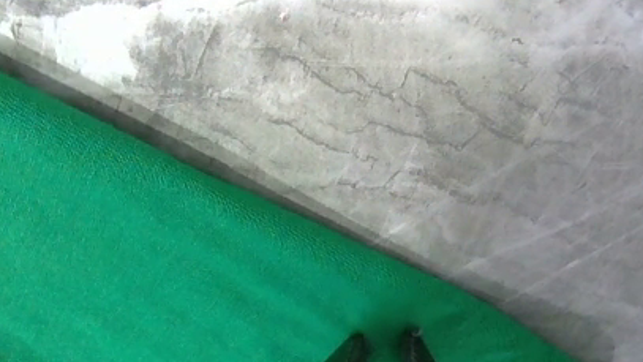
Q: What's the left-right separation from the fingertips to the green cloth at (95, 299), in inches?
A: Looks like 2.6 inches left.
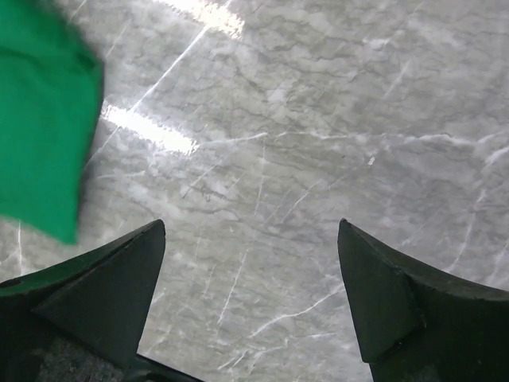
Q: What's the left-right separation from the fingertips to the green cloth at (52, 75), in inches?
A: Looks like 6.2 inches left.
